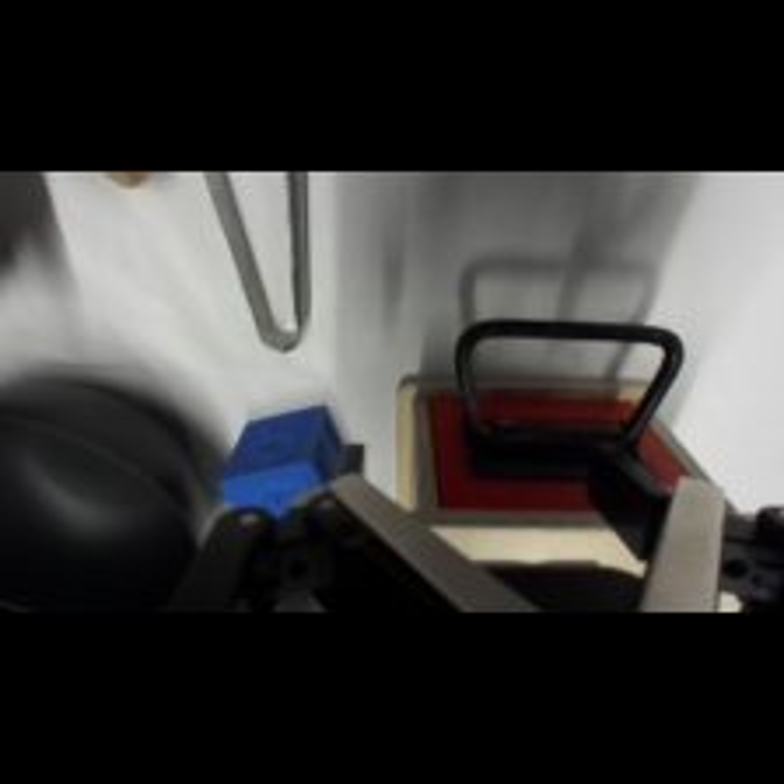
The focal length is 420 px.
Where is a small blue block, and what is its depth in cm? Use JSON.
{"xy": [274, 460], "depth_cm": 23.3}
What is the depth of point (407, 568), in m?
0.08
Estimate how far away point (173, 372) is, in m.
0.25
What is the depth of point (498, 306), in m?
0.23
